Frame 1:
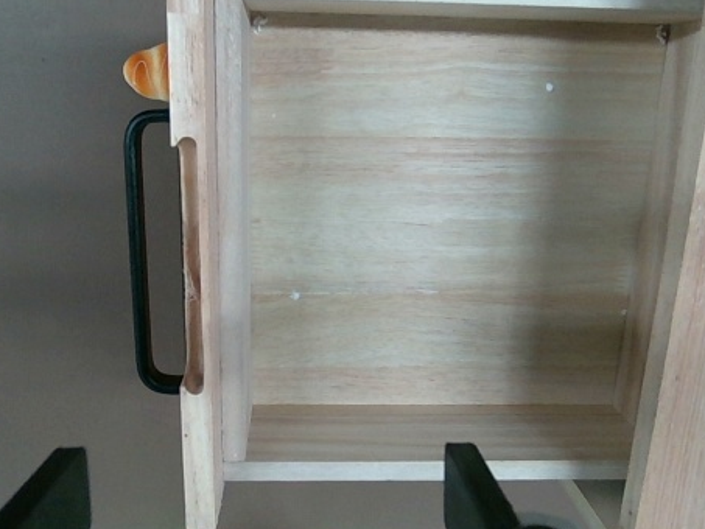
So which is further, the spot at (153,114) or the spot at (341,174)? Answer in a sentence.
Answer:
Between the spot at (153,114) and the spot at (341,174), the more distant from the lens is the spot at (341,174).
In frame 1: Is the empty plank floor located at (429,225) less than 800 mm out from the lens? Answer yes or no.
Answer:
Yes
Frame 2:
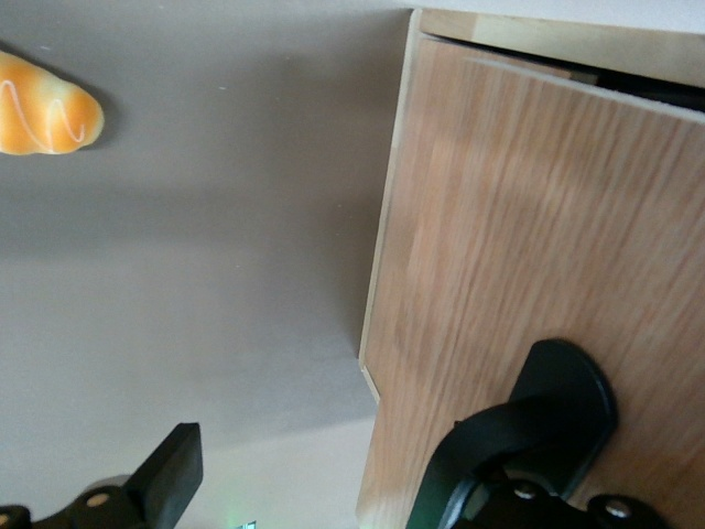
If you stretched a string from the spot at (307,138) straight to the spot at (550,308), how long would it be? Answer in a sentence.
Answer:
Going straight from the spot at (307,138) to the spot at (550,308) covers 232 mm.
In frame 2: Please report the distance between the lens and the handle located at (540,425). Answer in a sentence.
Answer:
Relative to the camera, the handle located at (540,425) sits at a depth of 126 mm.
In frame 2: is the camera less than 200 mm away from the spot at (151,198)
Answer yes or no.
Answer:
No
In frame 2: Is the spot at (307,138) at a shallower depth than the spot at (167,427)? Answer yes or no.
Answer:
Yes
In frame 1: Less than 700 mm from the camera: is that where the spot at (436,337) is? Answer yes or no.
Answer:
Yes
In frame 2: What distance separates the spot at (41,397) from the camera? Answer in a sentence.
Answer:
The camera sees the spot at (41,397) at a depth of 364 mm.
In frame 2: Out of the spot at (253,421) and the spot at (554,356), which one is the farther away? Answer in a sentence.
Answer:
Of the spot at (253,421) and the spot at (554,356), the one with the larger depth is the spot at (253,421).
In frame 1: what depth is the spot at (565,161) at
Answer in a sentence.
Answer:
Seen from the camera, the spot at (565,161) lies at a depth of 393 mm.
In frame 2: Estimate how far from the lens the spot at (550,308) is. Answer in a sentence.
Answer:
The range from the camera to the spot at (550,308) is 145 mm.
